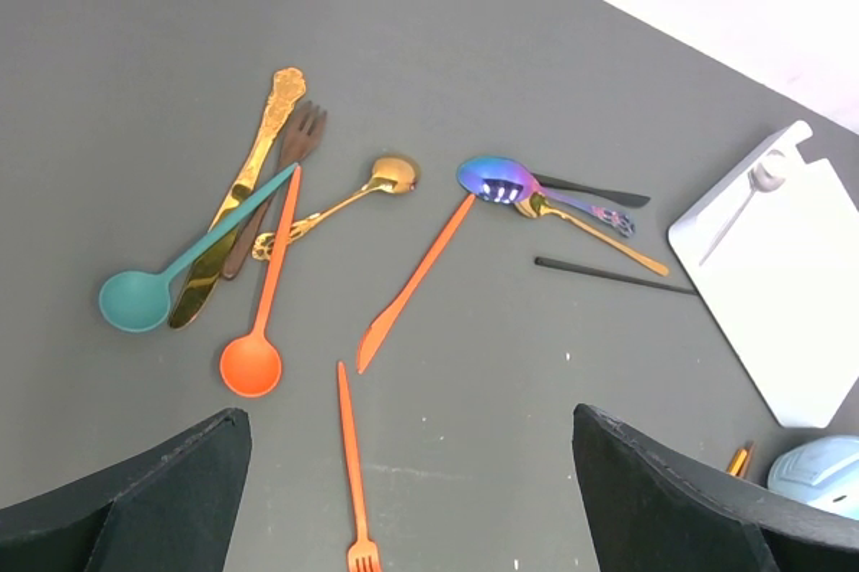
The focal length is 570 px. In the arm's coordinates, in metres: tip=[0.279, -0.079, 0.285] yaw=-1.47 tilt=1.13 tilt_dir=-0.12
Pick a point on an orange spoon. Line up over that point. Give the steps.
Orange spoon: pixel (252, 360)
Spot straight below the gripper: (250, 450)
Gap right in the image: about -0.003 m
Gap up in the image: about 0.062 m
Image right, in the arm's axes = (cos(yaw), sin(yaw)) = (cos(-1.47), sin(-1.47)) = (0.101, -0.995)
Image up, in the arm's axes = (-sin(yaw), cos(yaw)) = (0.995, 0.101)
Move = gap right * image right + gap up * image up = -0.003 * (0.101, -0.995) + 0.062 * (0.995, 0.101) = (0.061, 0.009) m
New position = tip + move = (0.279, -0.079) + (0.061, 0.009) = (0.340, -0.070) m
Length of the move = sqrt(0.061^2 + 0.009^2) = 0.062 m
Lined up already (within 0.02 m)? 0.062 >= 0.02, so no
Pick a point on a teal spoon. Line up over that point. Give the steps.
Teal spoon: pixel (139, 298)
Spot straight below the gripper: (250, 450)
Gap right in the image: about -0.080 m
Gap up in the image: about 0.097 m
Image right, in the arm's axes = (cos(yaw), sin(yaw)) = (cos(-1.47), sin(-1.47)) = (0.101, -0.995)
Image up, in the arm's axes = (-sin(yaw), cos(yaw)) = (0.995, 0.101)
Move = gap right * image right + gap up * image up = -0.080 * (0.101, -0.995) + 0.097 * (0.995, 0.101) = (0.088, 0.089) m
New position = tip + move = (0.279, -0.079) + (0.088, 0.089) = (0.367, 0.010) m
Length of the move = sqrt(0.088^2 + 0.089^2) = 0.125 m
Lined up already (within 0.02 m)? 0.125 >= 0.02, so no
